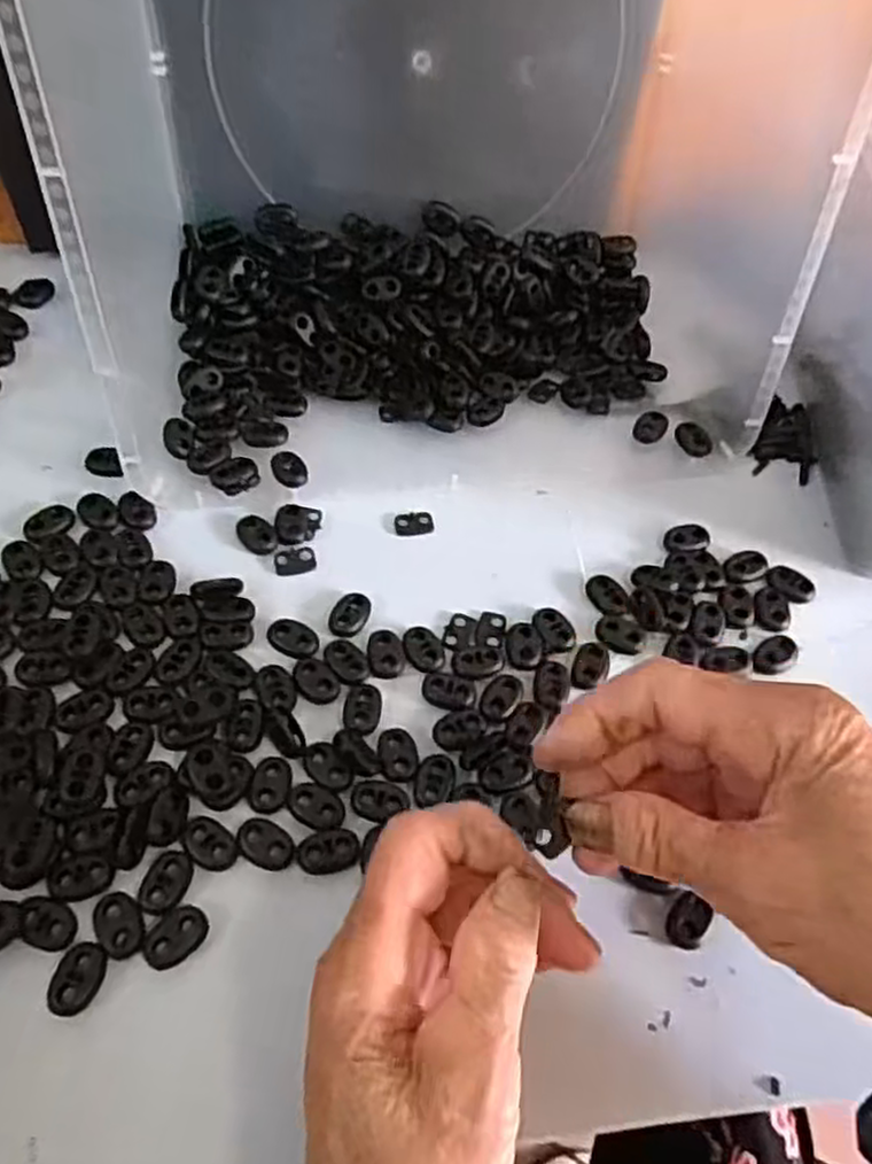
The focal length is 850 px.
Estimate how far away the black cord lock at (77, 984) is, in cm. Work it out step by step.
Endpoints: (94, 942), (60, 1017)
Physical size: about 2.7 cm
Apparent size = sqrt((94 - 60)^2 + (1017 - 942)^2) = 82 px
Depth = focal length * physical size / apparent size = 850 * 2.7 / 82 = 28.0 cm
